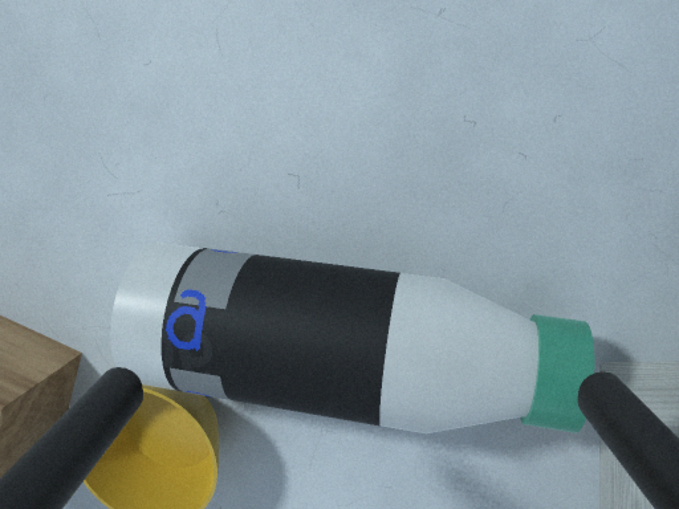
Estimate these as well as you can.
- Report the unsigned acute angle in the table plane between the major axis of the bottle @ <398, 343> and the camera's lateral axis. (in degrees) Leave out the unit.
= 4
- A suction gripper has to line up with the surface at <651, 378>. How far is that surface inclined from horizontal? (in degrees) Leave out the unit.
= 90
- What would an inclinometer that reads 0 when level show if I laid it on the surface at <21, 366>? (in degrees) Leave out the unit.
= 90
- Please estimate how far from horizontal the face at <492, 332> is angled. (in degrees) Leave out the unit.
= 56
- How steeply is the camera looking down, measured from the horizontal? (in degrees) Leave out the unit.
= 70
